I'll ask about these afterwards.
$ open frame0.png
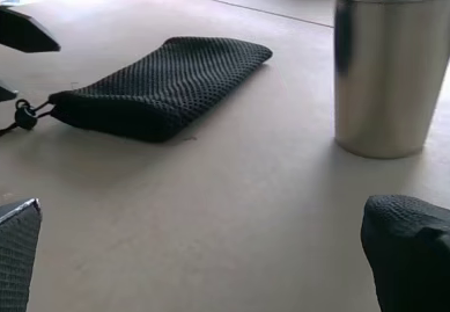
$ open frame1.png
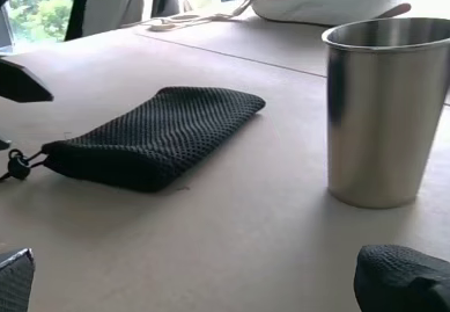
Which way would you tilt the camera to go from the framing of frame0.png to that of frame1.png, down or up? Up.
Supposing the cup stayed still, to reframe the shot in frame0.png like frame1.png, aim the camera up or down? Up.
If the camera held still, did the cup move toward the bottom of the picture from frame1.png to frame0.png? No.
